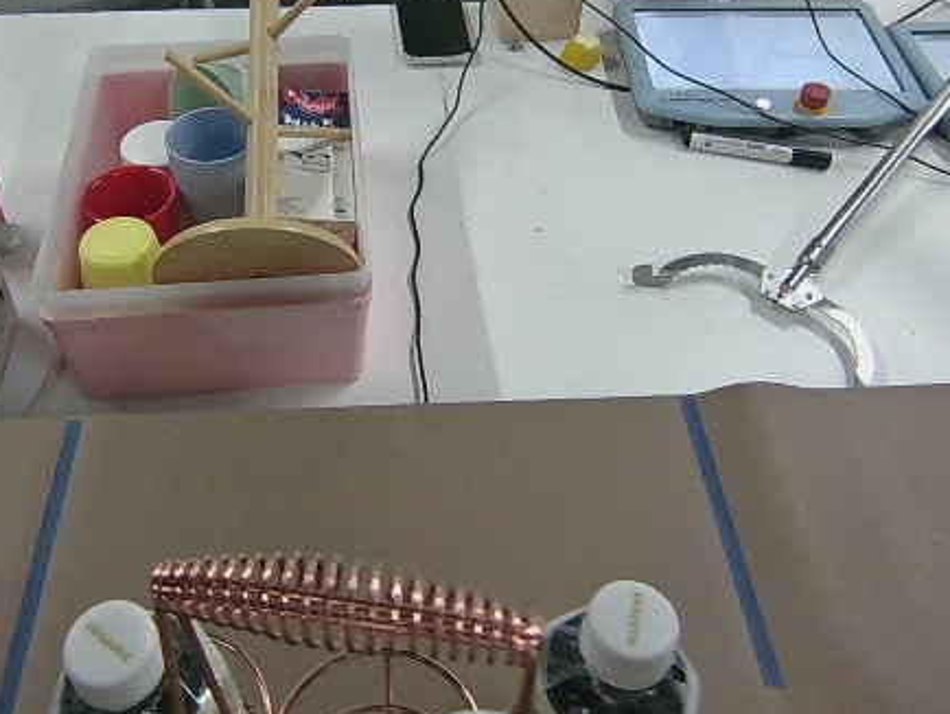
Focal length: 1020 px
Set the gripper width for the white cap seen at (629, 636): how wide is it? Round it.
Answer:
0.03m
